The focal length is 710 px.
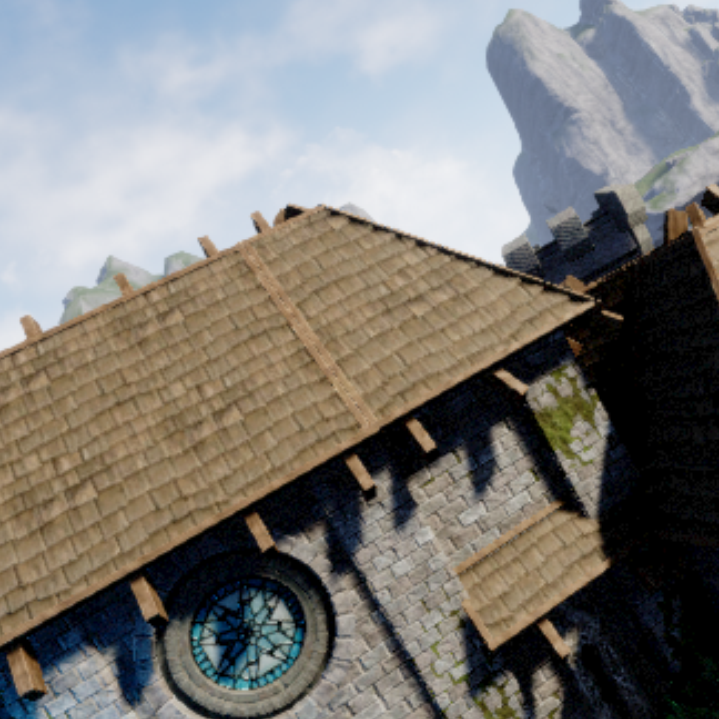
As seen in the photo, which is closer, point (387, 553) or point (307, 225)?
point (387, 553)

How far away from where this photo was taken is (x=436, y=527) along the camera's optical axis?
8959 mm

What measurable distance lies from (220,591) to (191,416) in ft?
7.01

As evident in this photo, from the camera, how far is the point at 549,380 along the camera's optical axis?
923cm

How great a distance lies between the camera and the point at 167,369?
9517mm

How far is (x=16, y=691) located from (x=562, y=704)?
21.0 ft

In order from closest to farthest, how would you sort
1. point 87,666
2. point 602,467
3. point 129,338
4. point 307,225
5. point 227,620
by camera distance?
point 87,666
point 227,620
point 602,467
point 129,338
point 307,225

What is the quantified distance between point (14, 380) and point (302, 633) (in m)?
4.89

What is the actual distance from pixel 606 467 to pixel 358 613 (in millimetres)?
3775

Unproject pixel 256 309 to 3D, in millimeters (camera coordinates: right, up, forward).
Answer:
(-1317, 648, 9916)

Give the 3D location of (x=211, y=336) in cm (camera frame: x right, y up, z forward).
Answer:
(-187, 28, 974)

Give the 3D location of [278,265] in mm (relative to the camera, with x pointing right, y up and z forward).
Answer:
(-1064, 1301, 10342)

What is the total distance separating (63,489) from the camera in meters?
8.66

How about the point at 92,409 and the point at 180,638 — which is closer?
the point at 180,638

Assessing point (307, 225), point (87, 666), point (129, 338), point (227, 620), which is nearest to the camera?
point (87, 666)

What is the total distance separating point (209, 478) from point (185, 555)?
3.03 feet

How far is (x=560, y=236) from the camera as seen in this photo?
31.8 meters

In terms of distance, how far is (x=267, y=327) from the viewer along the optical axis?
9.69 metres

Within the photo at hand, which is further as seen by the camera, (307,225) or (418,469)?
(307,225)

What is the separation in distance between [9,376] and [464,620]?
6.58 metres

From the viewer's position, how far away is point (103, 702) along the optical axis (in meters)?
7.99

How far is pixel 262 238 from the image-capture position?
10.7 meters

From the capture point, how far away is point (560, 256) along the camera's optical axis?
32.4m
